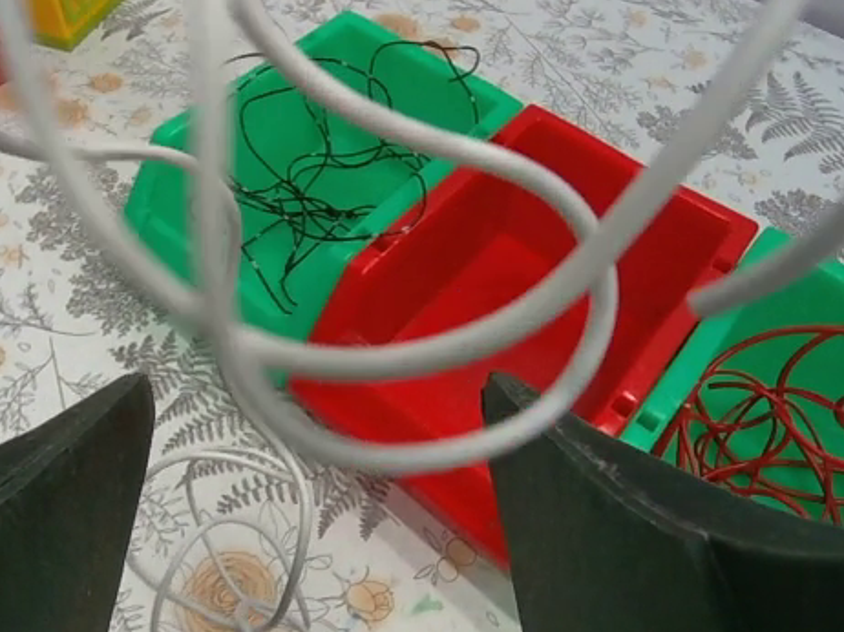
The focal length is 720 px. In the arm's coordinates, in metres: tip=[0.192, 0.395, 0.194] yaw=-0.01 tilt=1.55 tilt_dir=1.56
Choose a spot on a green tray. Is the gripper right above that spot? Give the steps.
Green tray: pixel (835, 293)
Where the gripper would land: (317, 621)
Offset right in the picture ~ 0.214 m
Offset up in the picture ~ 0.107 m
Picture right, in the arm's axes = (cos(yaw), sin(yaw)) = (cos(-0.01), sin(-0.01)) = (1.000, -0.010)
Picture up, in the arm's axes = (-sin(yaw), cos(yaw)) = (0.010, 1.000)
Move = offset right * picture right + offset up * picture up = 0.214 * (1.000, -0.010) + 0.107 * (0.010, 1.000) = (0.215, 0.105) m
Goal = tip + move = (0.192, 0.395) + (0.215, 0.105) = (0.407, 0.500) m
Length of the move = sqrt(0.215**2 + 0.105**2) = 0.239 m
Lined up (within 0.02 m)? 0.239 >= 0.02, so no
